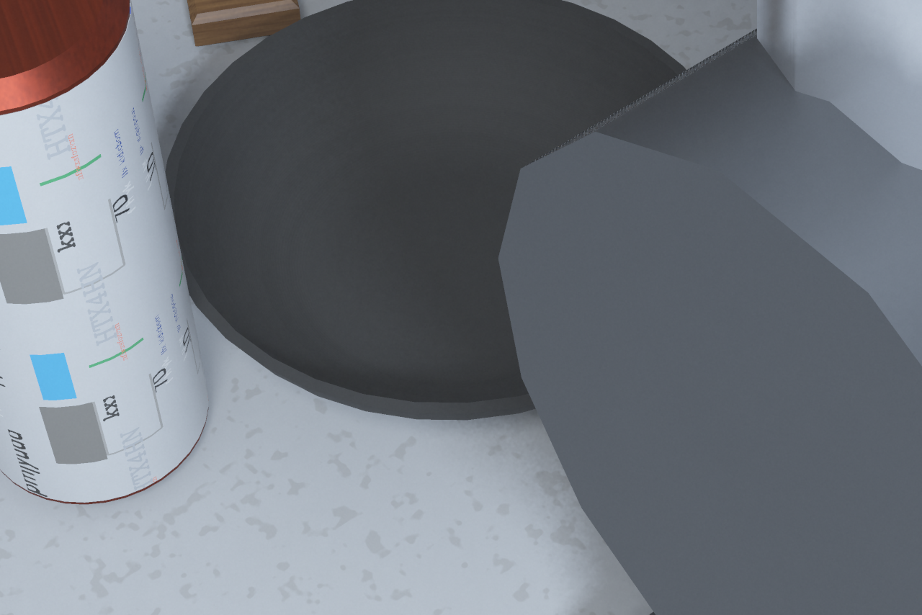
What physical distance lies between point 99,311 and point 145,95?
0.05 meters

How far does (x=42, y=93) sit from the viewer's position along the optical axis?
0.36m

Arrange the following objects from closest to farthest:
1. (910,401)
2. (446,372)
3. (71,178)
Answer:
(910,401), (71,178), (446,372)

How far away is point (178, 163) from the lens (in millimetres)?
482

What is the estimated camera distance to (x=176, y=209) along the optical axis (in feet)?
1.55

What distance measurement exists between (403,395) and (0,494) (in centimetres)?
9.6

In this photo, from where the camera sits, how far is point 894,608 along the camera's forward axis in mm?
215

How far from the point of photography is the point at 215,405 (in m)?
0.48

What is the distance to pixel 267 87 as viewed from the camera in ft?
1.67

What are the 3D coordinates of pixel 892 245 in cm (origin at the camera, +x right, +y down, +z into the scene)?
(4.2, -0.6, 19.2)

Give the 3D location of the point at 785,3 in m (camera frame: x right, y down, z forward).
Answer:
(0.034, -0.032, 0.207)

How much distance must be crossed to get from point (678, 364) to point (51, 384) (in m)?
0.22

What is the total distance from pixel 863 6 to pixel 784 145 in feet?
0.06

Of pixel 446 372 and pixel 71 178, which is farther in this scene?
pixel 446 372

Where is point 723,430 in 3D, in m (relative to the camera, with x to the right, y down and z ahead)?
(0.030, 0.014, 0.226)

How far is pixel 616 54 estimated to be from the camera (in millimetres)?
510

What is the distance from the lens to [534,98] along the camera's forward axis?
52.2 cm

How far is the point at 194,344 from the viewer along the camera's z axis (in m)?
0.45

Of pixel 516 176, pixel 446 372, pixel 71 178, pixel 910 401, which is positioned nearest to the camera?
pixel 910 401

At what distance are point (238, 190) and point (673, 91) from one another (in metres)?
0.29

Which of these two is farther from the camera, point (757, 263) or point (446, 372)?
point (446, 372)

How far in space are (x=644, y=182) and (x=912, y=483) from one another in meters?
0.04

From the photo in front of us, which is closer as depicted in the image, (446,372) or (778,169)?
(778,169)
